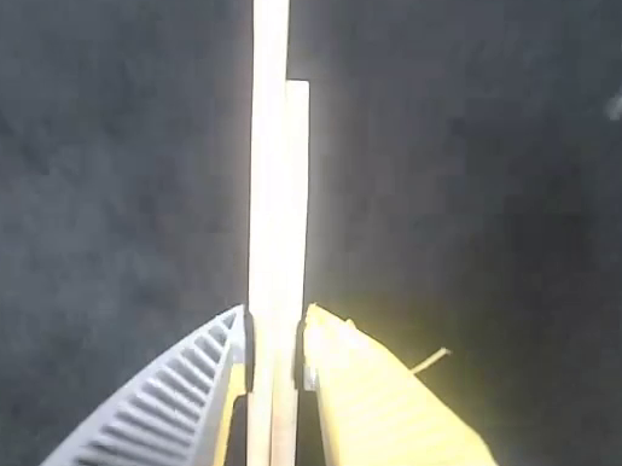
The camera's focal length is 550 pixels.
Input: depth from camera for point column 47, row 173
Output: 13.9 centimeters
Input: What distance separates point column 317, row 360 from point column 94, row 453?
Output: 4.5 centimeters
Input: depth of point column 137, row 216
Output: 14.3 centimeters
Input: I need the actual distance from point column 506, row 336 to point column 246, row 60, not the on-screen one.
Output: 10.5 centimeters
